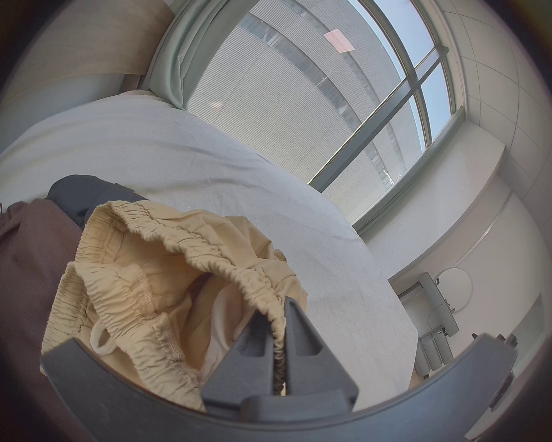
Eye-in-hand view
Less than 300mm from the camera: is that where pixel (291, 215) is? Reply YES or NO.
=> NO
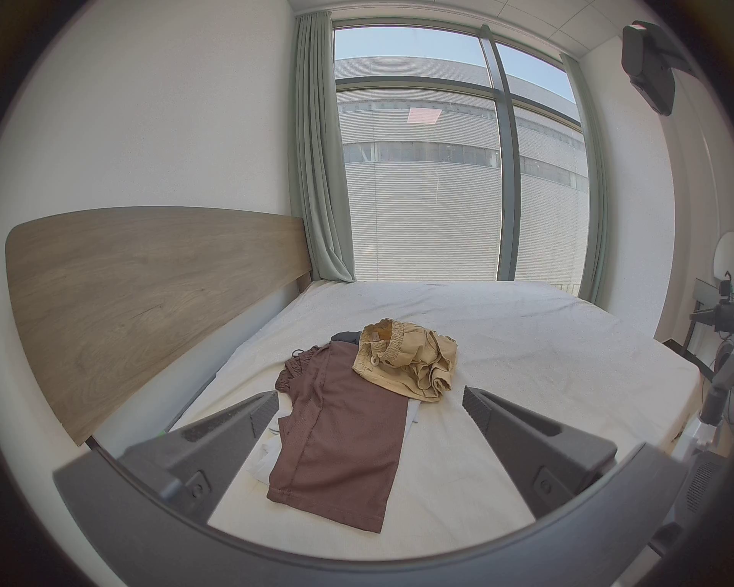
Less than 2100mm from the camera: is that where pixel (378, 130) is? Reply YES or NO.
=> YES
